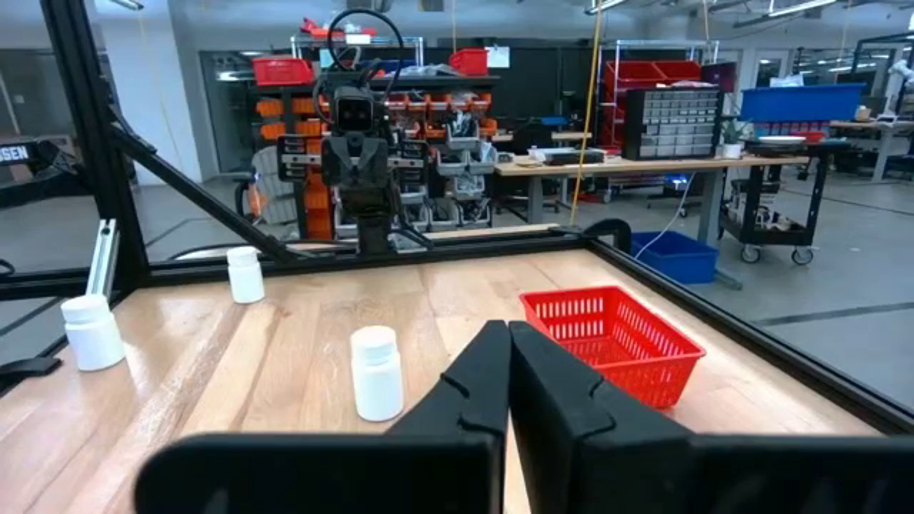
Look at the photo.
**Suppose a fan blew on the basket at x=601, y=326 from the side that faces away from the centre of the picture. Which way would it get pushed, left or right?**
left

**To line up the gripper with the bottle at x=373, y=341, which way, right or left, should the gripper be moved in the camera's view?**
left

